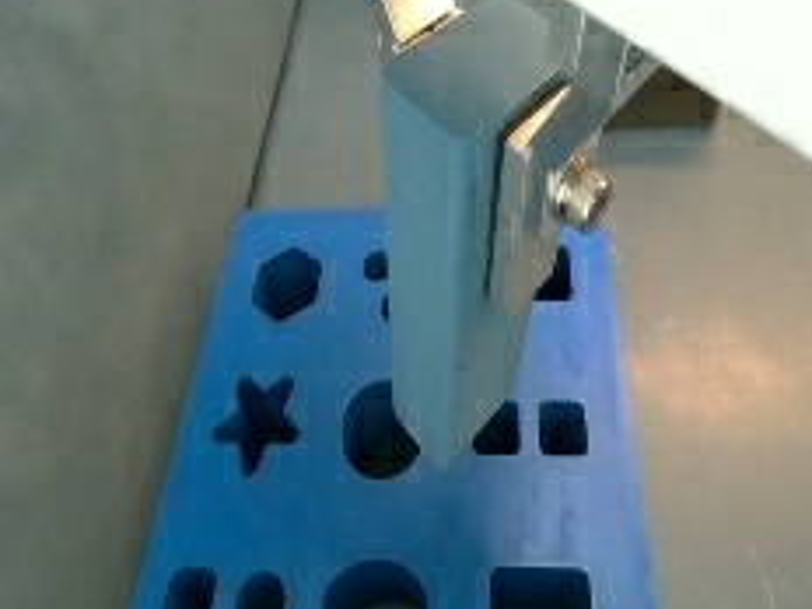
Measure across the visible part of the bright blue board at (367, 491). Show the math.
Actual span ≈ 22.7 cm
Endpoints: (170, 477), (641, 511)
Span in the image = sqrt((641 - 170)^2 + (511 - 477)^2) = 472 px
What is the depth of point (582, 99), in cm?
11.2
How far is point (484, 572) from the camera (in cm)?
24.2
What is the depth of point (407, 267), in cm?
14.5
